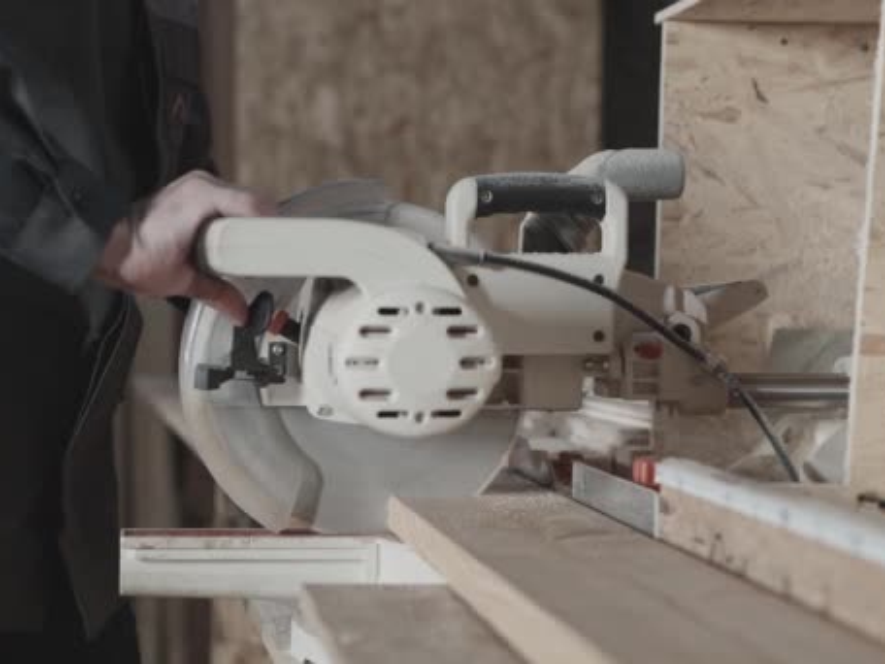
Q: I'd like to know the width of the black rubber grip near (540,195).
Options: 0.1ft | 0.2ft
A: 0.1ft
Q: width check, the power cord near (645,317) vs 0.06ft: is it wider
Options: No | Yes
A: No
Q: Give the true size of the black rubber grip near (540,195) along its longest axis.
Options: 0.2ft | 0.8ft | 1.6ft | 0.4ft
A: 0.4ft
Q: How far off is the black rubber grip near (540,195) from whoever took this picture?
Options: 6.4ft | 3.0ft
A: 6.4ft
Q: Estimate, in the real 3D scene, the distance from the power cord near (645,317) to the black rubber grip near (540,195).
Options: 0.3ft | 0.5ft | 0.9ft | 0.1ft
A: 0.5ft
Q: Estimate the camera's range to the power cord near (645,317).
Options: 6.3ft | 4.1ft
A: 6.3ft
